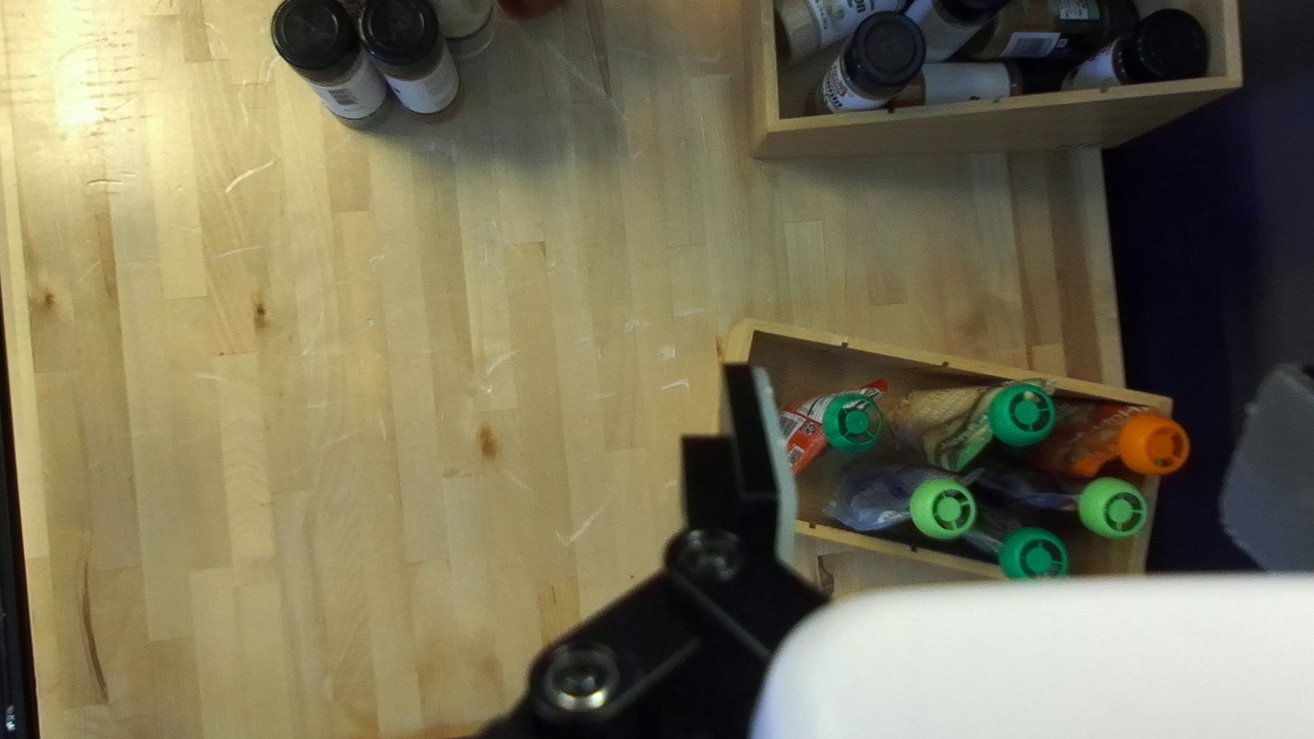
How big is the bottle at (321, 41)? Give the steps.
Actual size ≈ 8.6 cm
Edge pixels: (284, 0), (381, 107)
Apparent size = √((381 - 284)² + (107 - 0)²) = 144 px
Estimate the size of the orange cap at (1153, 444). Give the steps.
Actual size ≈ 3.6 cm
Edge pixels: (1117, 444), (1188, 444)
Apparent size = 1188 - 1117 = 71 px
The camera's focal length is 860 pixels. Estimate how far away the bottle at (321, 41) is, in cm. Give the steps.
Distance from the camera = focal length × actual size / apparent size = 860 × 8.6 / 144 = 51.4 cm
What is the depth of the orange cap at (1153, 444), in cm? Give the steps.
Distance from the camera = focal length × actual size / apparent size = 860 × 3.6 / 71 = 43.6 cm
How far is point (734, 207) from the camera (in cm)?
60.7
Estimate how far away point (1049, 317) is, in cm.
62.5
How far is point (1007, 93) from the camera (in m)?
0.574
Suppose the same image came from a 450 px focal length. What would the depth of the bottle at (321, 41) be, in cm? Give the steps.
Distance from the camera = focal length × actual size / apparent size = 450 × 8.6 / 144 = 26.9 cm
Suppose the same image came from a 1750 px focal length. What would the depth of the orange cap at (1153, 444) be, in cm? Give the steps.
Distance from the camera = focal length × actual size / apparent size = 1750 × 3.6 / 71 = 88.7 cm
